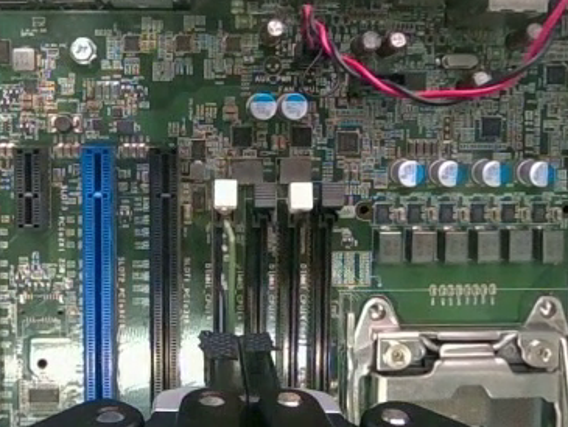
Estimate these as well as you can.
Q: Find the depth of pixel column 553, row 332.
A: 210 millimeters
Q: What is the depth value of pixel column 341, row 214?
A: 199 millimeters
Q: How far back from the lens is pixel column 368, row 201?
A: 200 millimeters
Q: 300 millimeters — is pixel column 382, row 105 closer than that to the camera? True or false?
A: true
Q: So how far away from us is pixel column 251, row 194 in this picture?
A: 191 millimeters
